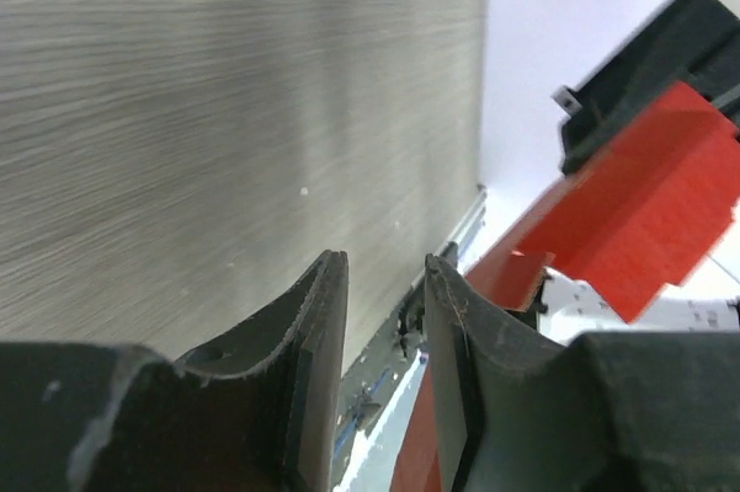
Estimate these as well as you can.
- From the jaws, how far left or right is the red card at pixel 659,203?
- right 87 millimetres
- At what distance from the camera does the red card at pixel 659,203 appear?
- 152 millimetres
